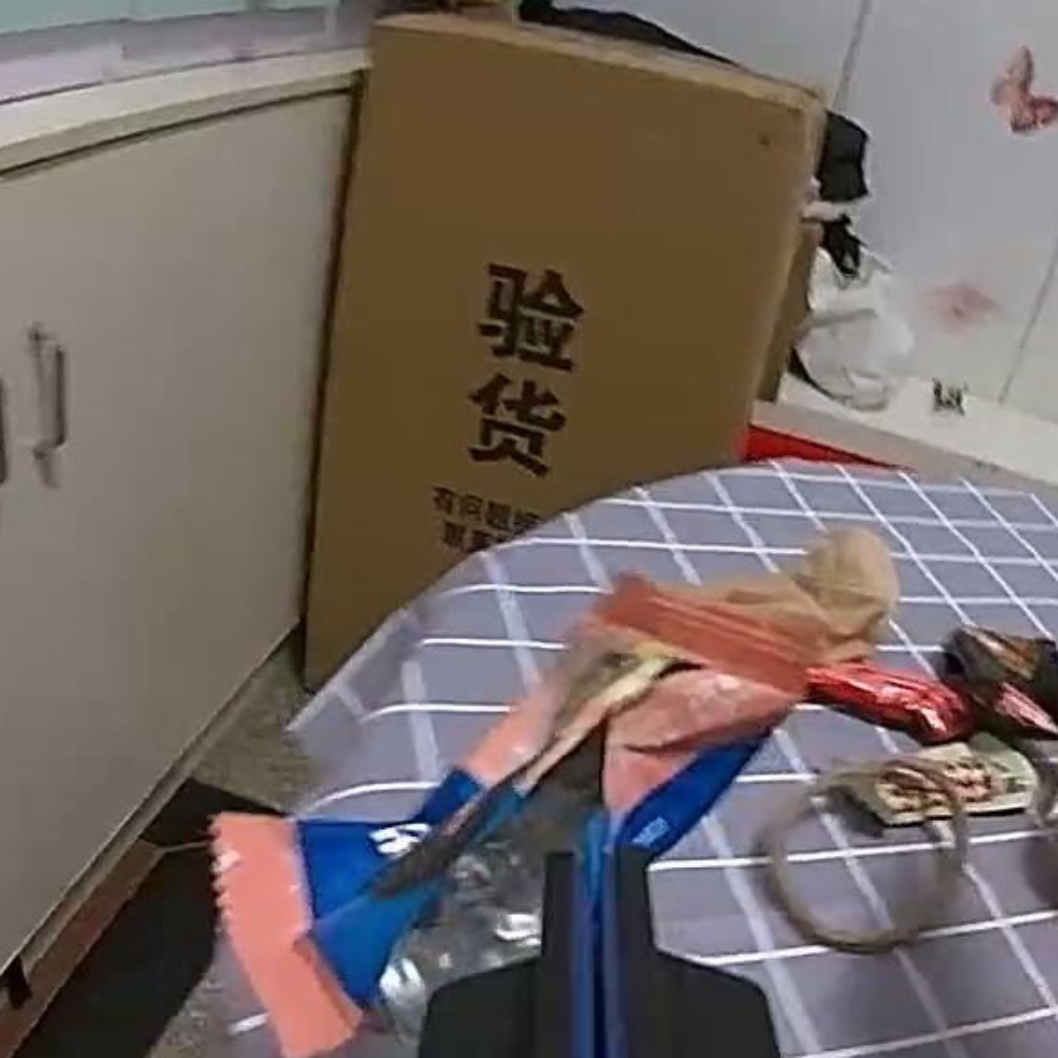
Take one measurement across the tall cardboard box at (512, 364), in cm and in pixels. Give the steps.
Physical size ≈ 45.9 cm
Endpoints: (327, 340), (759, 396)
Apparent size = √((759 - 327)² + (396 - 340)²) = 436 px
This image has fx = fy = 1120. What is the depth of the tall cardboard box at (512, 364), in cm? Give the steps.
Distance from the camera = focal length · physical size / apparent size = 1120 · 45.9 / 436 = 117.9 cm
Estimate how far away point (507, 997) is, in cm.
9.7
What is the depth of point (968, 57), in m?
1.459
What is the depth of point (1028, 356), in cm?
166.3
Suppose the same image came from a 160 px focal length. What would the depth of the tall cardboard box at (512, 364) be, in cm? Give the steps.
Distance from the camera = focal length · physical size / apparent size = 160 · 45.9 / 436 = 16.8 cm
